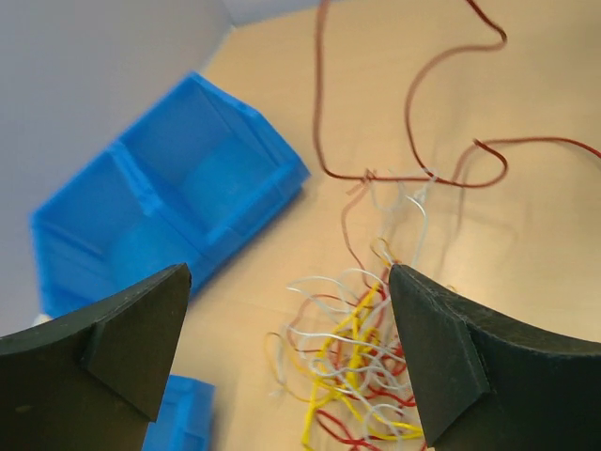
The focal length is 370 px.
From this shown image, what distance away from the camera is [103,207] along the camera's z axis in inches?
21.11

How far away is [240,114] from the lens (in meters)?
0.424

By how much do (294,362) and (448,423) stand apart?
265 mm

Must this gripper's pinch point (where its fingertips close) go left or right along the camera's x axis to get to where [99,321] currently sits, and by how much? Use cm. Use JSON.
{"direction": "left", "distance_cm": 4.3}

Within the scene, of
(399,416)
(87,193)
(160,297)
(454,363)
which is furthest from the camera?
(87,193)

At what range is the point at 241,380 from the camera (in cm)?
35.6

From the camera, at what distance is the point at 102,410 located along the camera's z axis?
0.087m

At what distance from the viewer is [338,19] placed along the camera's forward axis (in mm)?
648

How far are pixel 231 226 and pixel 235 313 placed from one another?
95 mm

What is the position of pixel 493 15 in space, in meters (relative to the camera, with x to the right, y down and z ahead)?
(0.252, -0.285, 0.482)

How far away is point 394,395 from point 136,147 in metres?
0.459

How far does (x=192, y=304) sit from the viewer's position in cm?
43.5

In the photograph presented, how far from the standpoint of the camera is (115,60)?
61.9cm

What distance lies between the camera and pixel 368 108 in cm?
48.9

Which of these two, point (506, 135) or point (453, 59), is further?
point (453, 59)

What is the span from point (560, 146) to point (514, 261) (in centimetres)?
13.1

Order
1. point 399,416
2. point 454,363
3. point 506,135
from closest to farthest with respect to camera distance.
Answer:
point 454,363
point 399,416
point 506,135

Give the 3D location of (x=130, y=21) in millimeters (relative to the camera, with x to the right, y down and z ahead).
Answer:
(-302, -365, 633)

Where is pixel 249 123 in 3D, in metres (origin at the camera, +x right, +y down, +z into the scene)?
(-0.062, -0.123, 0.422)

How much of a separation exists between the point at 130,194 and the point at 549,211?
0.531 meters

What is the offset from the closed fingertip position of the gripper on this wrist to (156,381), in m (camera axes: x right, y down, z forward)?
(-0.041, 0.032, -0.032)

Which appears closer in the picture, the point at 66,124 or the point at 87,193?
the point at 87,193

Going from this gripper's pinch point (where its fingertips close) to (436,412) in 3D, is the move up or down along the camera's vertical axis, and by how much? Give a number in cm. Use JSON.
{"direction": "down", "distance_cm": 3.5}

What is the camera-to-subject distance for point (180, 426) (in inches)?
11.65

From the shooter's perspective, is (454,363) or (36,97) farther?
(36,97)

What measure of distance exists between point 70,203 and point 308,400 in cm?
42.1

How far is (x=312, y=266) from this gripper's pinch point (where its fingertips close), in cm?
24.4
